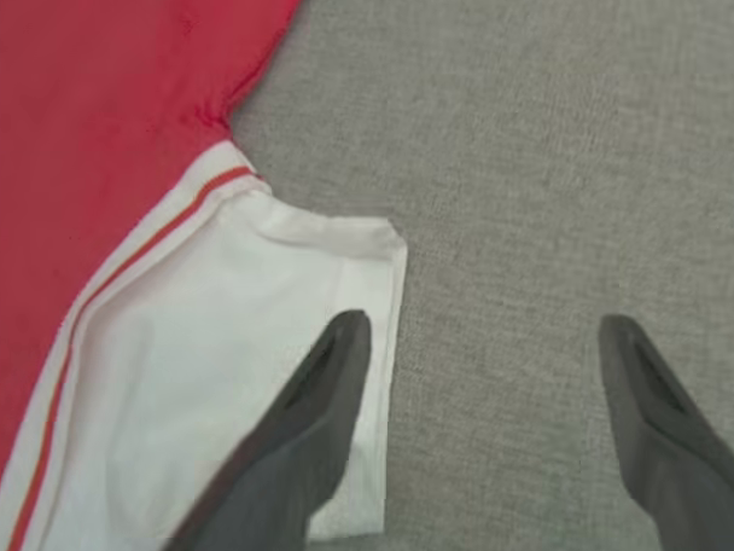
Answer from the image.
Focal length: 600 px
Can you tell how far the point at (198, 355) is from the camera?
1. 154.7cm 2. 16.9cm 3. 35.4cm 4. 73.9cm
2
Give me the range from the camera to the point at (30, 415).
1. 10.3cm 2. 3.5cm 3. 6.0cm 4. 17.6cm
4
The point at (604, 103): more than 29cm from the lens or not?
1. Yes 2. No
2
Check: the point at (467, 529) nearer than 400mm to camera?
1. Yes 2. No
1
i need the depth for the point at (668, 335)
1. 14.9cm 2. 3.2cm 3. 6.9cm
1
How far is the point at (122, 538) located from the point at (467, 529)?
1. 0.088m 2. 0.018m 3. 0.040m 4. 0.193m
1
